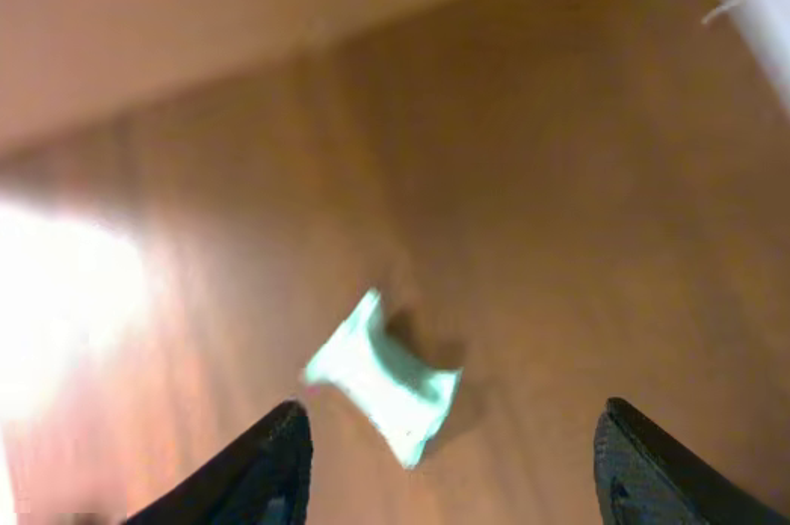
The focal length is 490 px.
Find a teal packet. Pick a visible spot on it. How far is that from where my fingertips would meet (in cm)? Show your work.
Where the fingertips would meet: pixel (460, 428), depth: about 9.5 cm
Teal packet: pixel (382, 377), depth: about 38.6 cm
Ahead = object depth - fingertip depth = 38.6 - 9.5 = 29.1 cm
Right of the fingertips: about -6.4 cm
Down from the fingertips: about 6.3 cm
Distance = sqrt(ahead^2 + right^2 + down^2) = sqrt(29.1^2 + (-6.4)^2 + 6.3^2) = 30.5 cm
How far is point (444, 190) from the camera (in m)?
0.46
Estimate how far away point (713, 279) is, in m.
0.45
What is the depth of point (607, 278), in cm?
44.7
